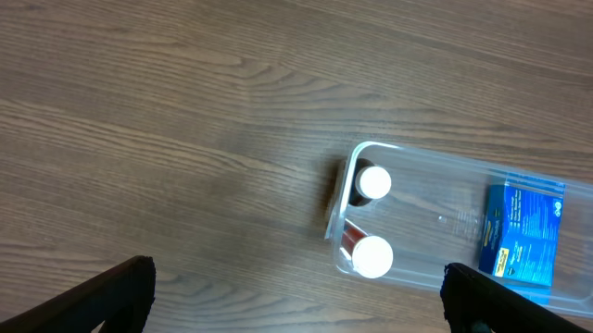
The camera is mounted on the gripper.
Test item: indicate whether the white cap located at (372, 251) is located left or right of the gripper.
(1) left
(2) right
(2) right
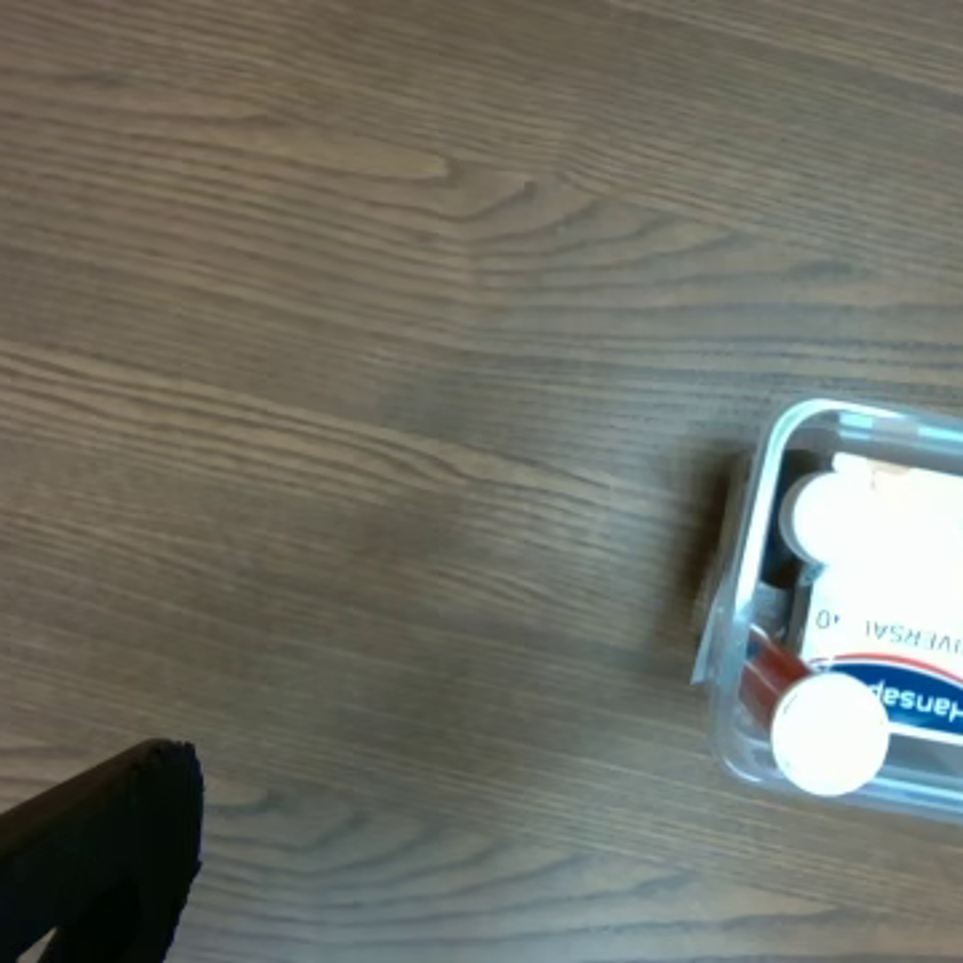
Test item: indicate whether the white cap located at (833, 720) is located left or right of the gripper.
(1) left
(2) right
(2) right
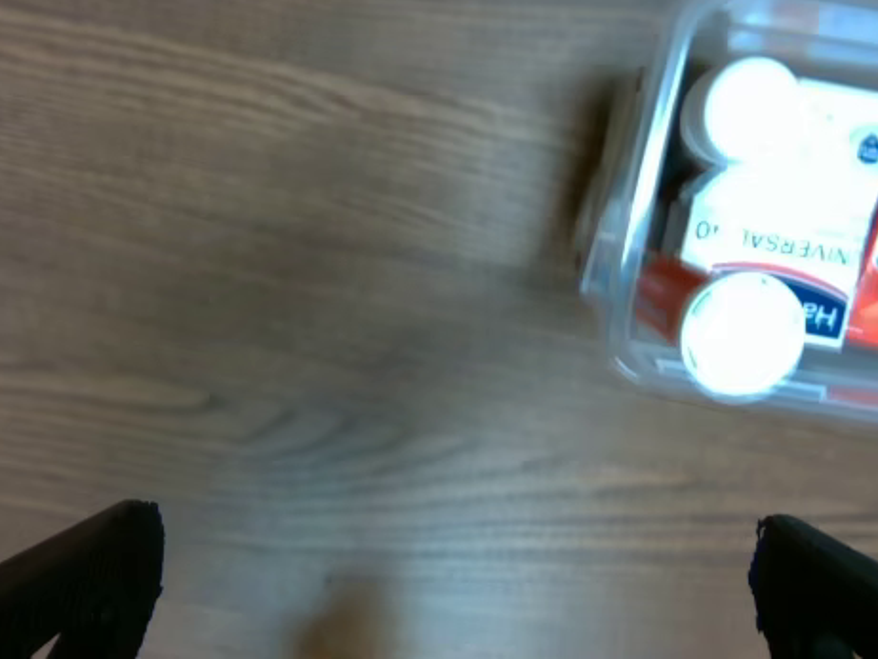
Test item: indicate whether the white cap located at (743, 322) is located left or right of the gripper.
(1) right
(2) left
(1) right
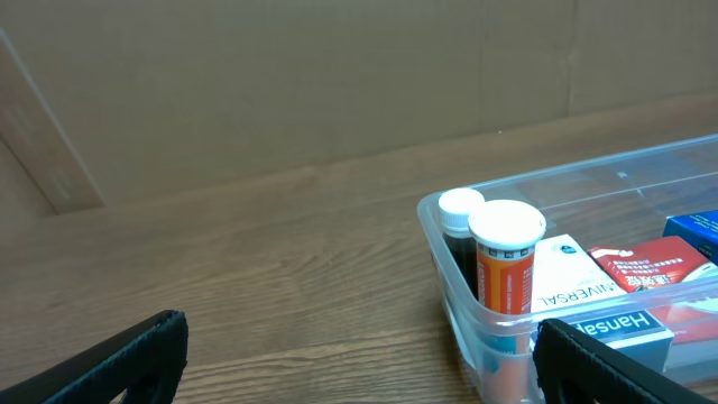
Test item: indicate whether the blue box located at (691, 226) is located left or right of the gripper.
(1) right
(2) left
(1) right
